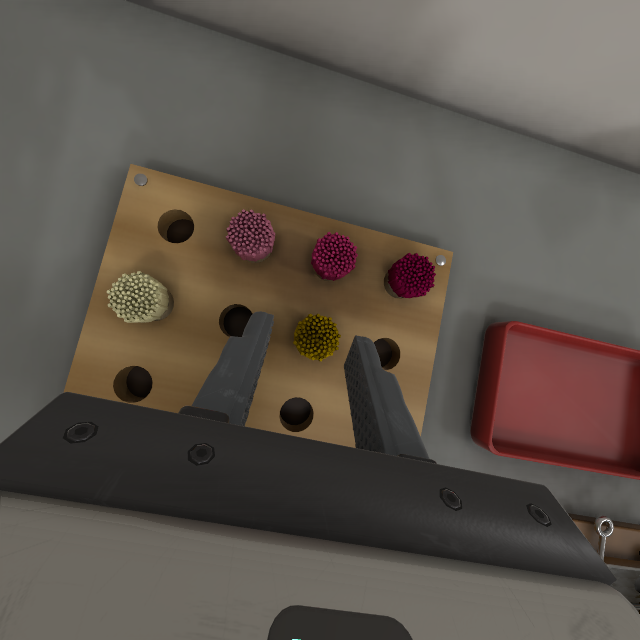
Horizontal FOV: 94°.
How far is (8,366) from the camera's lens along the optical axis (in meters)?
0.195

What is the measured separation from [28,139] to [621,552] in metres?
0.545

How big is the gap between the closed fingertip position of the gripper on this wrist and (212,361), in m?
0.077

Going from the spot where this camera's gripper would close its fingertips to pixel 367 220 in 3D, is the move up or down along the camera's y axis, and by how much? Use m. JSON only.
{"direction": "up", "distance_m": 0.091}

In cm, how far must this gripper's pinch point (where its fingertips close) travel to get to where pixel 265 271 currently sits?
7.2

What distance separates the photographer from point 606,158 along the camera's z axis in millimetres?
278

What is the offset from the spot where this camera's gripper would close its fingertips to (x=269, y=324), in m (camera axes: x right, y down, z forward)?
(-0.018, -0.009, -0.018)

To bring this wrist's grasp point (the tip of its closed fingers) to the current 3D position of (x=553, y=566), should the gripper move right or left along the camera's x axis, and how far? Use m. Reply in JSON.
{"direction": "right", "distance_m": 0.047}

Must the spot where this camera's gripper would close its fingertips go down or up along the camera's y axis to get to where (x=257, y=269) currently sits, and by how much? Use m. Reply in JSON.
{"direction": "up", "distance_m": 0.045}

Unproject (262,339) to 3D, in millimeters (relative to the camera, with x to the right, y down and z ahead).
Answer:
(-24, 8, 121)

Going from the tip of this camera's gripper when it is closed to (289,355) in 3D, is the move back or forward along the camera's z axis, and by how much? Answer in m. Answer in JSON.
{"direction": "forward", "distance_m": 0.045}

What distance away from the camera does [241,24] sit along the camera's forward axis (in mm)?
228

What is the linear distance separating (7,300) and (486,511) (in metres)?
0.284

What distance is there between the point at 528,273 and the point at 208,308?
0.263m

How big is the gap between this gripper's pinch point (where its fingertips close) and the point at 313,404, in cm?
6.5

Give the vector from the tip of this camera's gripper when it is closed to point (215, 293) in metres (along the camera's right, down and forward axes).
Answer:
(-0.064, -0.028, 0.041)

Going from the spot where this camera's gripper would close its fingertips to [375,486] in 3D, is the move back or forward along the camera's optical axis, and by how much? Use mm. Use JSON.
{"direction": "back", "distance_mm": 94}

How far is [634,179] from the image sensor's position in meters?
0.277

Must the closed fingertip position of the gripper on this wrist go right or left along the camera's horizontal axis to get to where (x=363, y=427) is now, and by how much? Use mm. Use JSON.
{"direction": "right", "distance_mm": 20}

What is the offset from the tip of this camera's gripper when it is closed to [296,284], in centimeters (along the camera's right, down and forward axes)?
(-1.1, -3.5, 4.9)
